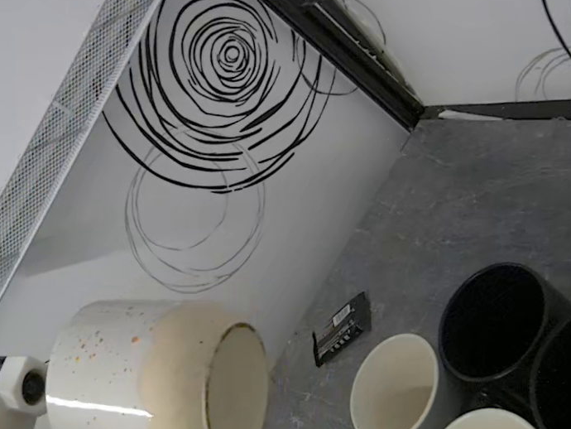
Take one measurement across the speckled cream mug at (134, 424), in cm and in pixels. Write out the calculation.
Physical span ≈ 10.6 cm
Edges: (51, 424), (262, 424)
Span in pixels = 262 − 51 = 211 px
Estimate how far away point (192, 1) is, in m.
0.69
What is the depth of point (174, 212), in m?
0.74
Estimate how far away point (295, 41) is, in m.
0.73
